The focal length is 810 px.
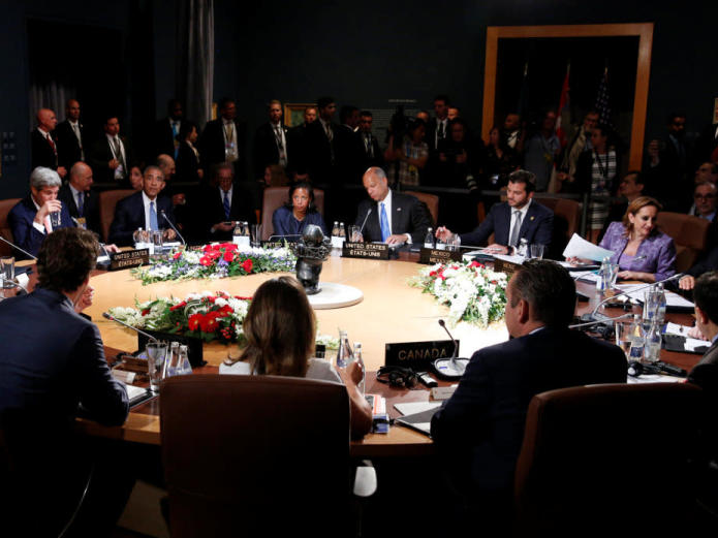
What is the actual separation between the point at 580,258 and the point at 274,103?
491cm

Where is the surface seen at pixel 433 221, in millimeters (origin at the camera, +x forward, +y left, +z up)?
(6191, -561, 360)

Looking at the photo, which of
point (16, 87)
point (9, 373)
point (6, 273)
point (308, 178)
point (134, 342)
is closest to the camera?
point (9, 373)

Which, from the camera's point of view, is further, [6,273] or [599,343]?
[6,273]

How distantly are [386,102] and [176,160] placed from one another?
2997 mm

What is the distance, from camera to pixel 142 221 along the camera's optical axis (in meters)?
6.07

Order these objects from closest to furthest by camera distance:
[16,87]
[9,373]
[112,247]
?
[9,373] → [112,247] → [16,87]

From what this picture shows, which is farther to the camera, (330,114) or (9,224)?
(330,114)

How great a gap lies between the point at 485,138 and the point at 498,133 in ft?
3.07

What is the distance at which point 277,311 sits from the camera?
7.45ft

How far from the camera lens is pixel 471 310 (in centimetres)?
368

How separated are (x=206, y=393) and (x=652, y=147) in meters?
7.33

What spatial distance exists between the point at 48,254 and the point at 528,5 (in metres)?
7.98

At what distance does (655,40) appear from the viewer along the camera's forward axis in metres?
9.04

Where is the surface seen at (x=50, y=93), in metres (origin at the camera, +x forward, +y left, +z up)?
(8.84, 3.45, 1.96)

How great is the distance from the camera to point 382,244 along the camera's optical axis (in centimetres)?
521

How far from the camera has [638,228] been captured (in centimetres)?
492

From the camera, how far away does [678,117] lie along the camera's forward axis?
28.0ft

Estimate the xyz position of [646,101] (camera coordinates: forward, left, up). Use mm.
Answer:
(9126, -3148, 1840)

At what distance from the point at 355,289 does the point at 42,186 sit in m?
2.43

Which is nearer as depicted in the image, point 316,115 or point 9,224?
point 9,224

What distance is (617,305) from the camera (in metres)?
3.98

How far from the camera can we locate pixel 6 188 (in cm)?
719
